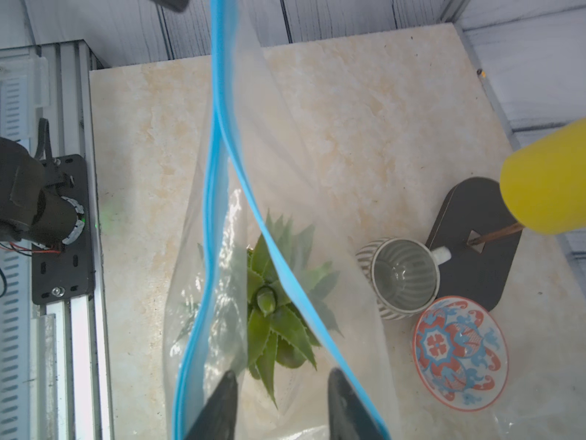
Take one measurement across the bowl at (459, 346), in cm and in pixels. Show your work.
Physical size ≈ 11.7 cm
Edge pixels: (424, 384), (497, 325)
Size in pixels = √((497 - 424)² + (384 - 325)²) = 94 px
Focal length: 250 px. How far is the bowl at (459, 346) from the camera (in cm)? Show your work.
Distance = focal length · physical size / size in pixels = 250 · 11.7 / 94 = 31.1 cm
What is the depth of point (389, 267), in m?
0.341
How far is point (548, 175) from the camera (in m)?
0.196
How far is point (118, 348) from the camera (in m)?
0.322
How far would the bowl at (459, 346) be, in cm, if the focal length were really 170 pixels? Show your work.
Distance = focal length · physical size / size in pixels = 170 · 11.7 / 94 = 21.2 cm
